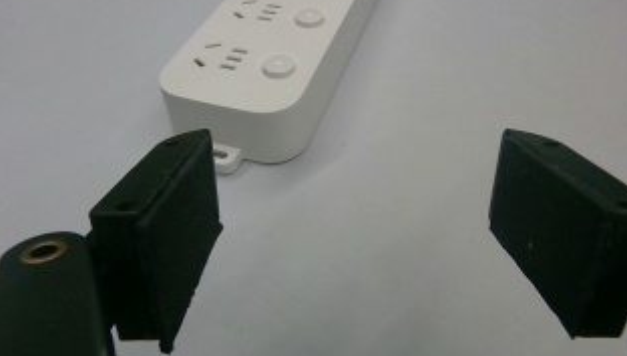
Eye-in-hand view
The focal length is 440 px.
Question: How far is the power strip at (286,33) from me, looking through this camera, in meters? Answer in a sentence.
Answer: Looking through the camera, the power strip at (286,33) is about 0.219 meters away.

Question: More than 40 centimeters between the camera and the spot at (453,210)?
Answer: nope

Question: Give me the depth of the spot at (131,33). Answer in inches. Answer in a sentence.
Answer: The z-distance from the camera to the spot at (131,33) is 11.1 inches.

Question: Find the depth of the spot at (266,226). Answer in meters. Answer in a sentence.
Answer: The estimated depth of the spot at (266,226) from the camera is 0.184 meters.

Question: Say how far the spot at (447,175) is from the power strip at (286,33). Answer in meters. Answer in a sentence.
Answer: Measured in 3D, the distance from the spot at (447,175) to the power strip at (286,33) is 0.106 meters.

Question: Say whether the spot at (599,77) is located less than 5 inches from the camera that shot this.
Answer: nope

